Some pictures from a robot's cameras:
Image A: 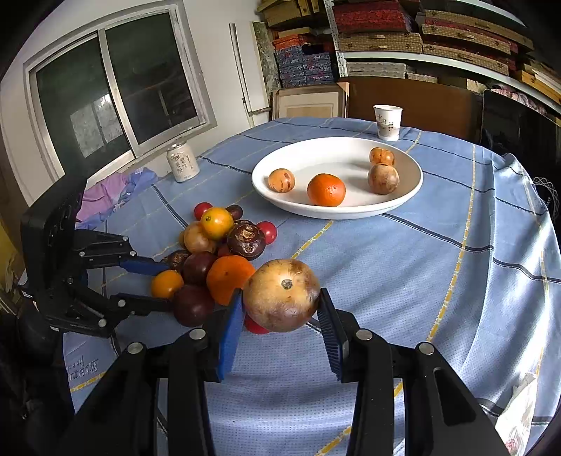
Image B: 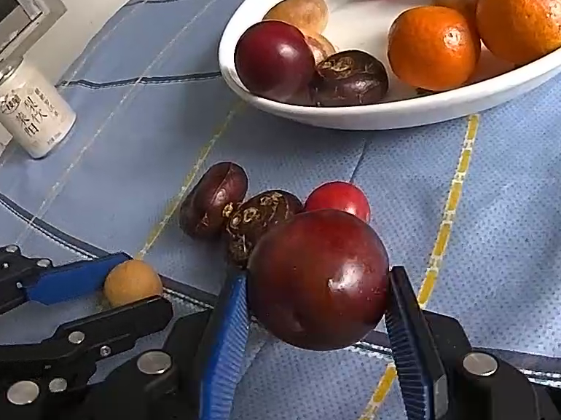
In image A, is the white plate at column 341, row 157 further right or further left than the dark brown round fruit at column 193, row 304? Right.
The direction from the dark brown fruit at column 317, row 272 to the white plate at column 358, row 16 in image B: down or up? Up.
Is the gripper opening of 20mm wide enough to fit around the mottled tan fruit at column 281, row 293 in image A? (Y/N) N.
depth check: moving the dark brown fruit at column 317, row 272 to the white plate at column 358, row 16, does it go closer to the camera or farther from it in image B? Farther.
